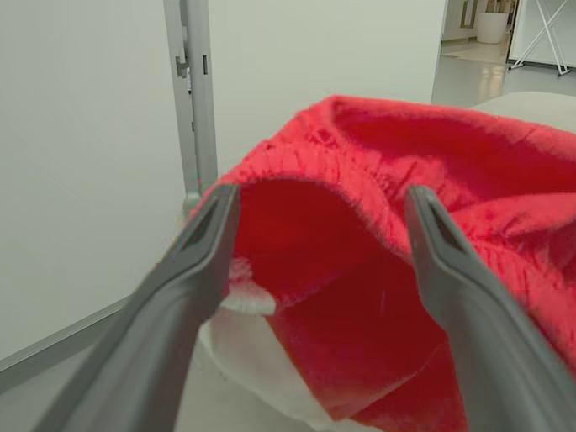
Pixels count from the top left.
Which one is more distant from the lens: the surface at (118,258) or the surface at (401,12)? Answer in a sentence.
When the surface at (118,258) and the surface at (401,12) are compared by camera distance, the farther is the surface at (401,12).
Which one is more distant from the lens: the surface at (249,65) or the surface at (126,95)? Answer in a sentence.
When the surface at (249,65) and the surface at (126,95) are compared by camera distance, the farther is the surface at (249,65).
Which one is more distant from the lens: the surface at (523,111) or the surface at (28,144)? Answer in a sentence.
When the surface at (523,111) and the surface at (28,144) are compared by camera distance, the farther is the surface at (523,111).
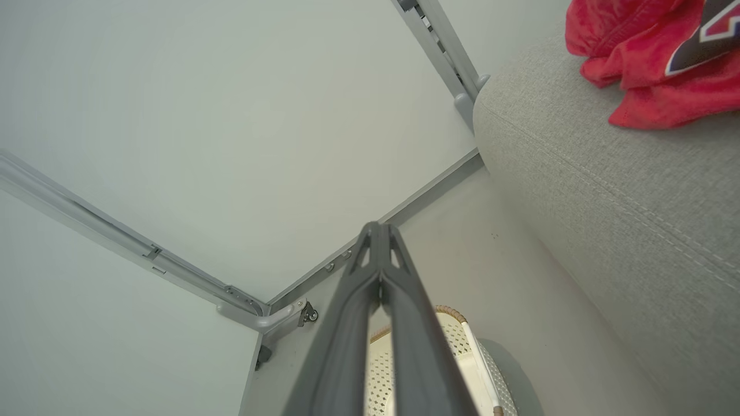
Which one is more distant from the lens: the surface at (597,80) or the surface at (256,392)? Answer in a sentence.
When the surface at (597,80) and the surface at (256,392) are compared by camera distance, the farther is the surface at (256,392).
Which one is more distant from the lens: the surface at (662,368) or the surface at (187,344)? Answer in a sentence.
When the surface at (662,368) and the surface at (187,344) are compared by camera distance, the farther is the surface at (187,344).
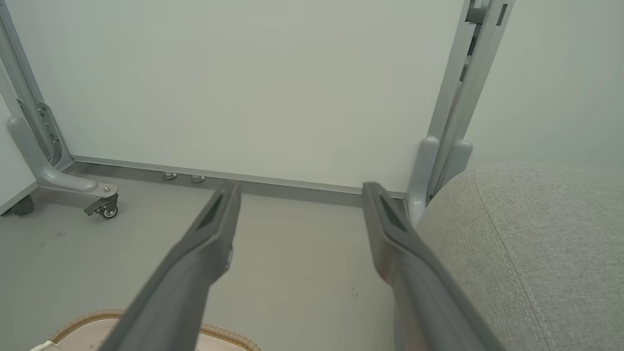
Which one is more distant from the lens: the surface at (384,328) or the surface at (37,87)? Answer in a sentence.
When the surface at (384,328) and the surface at (37,87) are compared by camera distance, the farther is the surface at (37,87).
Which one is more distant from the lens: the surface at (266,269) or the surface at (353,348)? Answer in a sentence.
When the surface at (266,269) and the surface at (353,348) are compared by camera distance, the farther is the surface at (266,269).
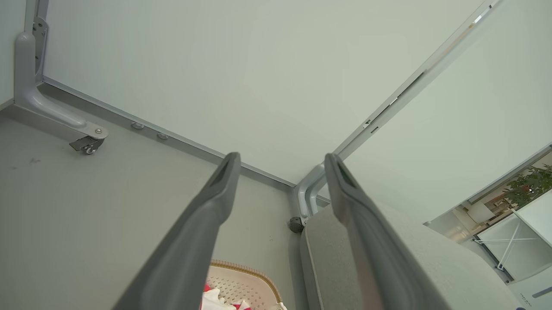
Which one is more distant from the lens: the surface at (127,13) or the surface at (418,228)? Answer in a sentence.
When the surface at (127,13) and the surface at (418,228) are compared by camera distance, the farther is the surface at (418,228).
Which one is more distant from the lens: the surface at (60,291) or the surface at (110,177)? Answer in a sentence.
When the surface at (60,291) and the surface at (110,177) are compared by camera distance, the farther is the surface at (110,177).
